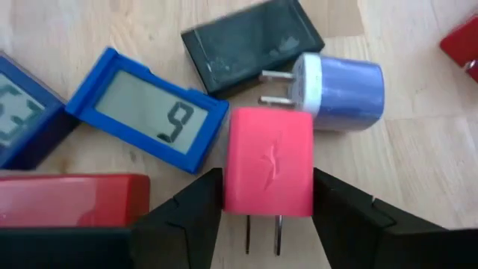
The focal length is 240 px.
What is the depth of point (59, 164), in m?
0.112
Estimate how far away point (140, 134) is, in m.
0.105
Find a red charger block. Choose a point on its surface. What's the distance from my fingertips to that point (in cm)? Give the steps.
Where the fingertips would meet: at (263, 176), depth ~ 10.9 cm
Red charger block: at (269, 168), depth ~ 8.5 cm
Forward = object depth - fingertip depth = 8.5 - 10.9 = -2.4 cm
Right of the fingertips ~ 0.0 cm
Down from the fingertips ~ -0.7 cm
Total distance = sqrt(forward**2 + right**2 + down**2) = sqrt((-2.4)**2 + 0.0**2 + (-0.7)**2) = 2.5 cm
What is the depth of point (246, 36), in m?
0.115
